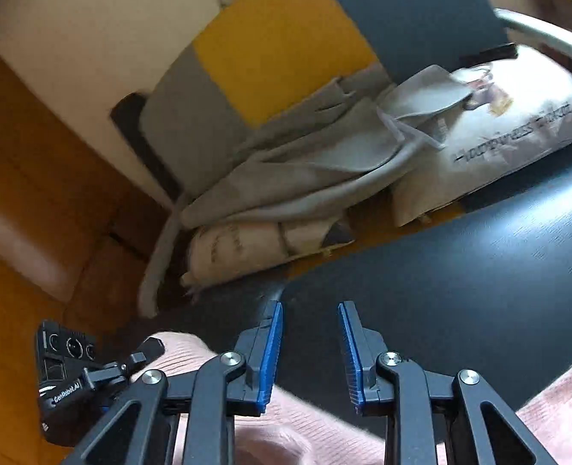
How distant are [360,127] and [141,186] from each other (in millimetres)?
1212

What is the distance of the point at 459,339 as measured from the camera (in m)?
0.137

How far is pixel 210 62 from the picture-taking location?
0.591 metres

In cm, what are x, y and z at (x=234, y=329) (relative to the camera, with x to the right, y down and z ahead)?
(-6.3, 11.5, 29.7)

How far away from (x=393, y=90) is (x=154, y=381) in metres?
0.569

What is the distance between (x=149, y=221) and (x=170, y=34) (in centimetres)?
89.6

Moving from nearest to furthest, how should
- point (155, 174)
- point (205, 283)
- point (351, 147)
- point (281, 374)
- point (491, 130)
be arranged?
point (281, 374) < point (491, 130) < point (351, 147) < point (205, 283) < point (155, 174)

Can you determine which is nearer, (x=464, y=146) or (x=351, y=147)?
(x=464, y=146)

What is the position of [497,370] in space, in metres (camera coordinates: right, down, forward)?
(0.129, 0.086, 0.106)

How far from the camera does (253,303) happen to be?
0.988ft

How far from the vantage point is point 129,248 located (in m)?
1.092

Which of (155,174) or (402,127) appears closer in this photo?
(402,127)

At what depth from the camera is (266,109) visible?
63.1 cm

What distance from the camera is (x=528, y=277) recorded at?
12.0cm

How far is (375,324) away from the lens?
18.9cm

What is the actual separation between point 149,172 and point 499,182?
110.5cm

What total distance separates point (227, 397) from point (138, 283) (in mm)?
1214

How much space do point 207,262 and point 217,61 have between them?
53.3 centimetres

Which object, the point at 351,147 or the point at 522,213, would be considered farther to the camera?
the point at 351,147

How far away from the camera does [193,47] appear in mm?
577

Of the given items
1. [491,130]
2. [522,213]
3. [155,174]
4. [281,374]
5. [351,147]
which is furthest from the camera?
[155,174]

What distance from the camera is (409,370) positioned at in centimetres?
6.5

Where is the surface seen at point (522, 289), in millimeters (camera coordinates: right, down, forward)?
(157, 38, 120)
